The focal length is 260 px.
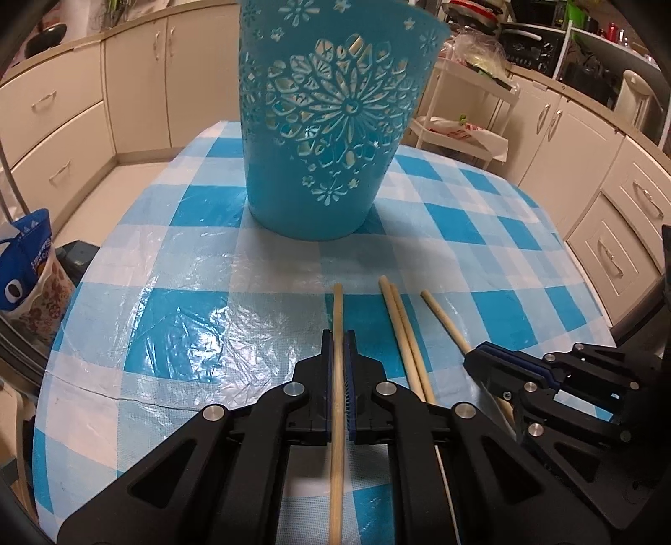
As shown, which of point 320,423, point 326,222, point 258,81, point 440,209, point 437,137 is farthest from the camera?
point 437,137

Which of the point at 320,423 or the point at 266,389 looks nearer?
the point at 320,423

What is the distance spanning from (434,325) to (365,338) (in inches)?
1.94

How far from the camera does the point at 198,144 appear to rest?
0.253 m

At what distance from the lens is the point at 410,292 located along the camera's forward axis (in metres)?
0.171

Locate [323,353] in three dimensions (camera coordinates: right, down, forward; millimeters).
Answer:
(-4, 34, 105)

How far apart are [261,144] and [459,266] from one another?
17.5 cm

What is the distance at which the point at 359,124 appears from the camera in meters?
0.114

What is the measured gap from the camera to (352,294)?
161 millimetres

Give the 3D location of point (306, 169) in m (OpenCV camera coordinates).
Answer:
(-0.015, -0.057, 0.135)

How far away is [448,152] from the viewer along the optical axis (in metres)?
0.966

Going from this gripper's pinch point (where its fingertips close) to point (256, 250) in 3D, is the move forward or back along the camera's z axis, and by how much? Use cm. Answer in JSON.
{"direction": "forward", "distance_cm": 3.8}

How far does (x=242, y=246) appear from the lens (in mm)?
168

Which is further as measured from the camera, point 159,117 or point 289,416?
point 159,117

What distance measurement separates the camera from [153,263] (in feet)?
0.468

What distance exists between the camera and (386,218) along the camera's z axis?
220mm

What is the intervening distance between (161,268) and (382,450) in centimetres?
16.7

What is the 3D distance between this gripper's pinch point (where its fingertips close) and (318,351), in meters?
0.010

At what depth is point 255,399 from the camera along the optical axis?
0.108m

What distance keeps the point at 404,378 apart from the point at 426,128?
3.038 ft

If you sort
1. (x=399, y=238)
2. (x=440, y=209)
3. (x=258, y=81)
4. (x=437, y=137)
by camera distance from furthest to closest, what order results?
(x=437, y=137) > (x=440, y=209) > (x=399, y=238) > (x=258, y=81)

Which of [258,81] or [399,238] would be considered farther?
[399,238]

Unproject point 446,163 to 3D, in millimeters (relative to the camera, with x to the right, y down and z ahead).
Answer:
(173, -168, 345)

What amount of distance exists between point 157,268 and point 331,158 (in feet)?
0.423

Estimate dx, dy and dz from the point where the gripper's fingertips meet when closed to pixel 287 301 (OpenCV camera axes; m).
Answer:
(-0.026, -0.018, 0.018)

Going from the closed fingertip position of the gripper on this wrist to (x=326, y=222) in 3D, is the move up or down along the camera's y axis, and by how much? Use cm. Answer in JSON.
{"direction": "up", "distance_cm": 6.8}

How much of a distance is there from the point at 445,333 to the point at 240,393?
12.6cm
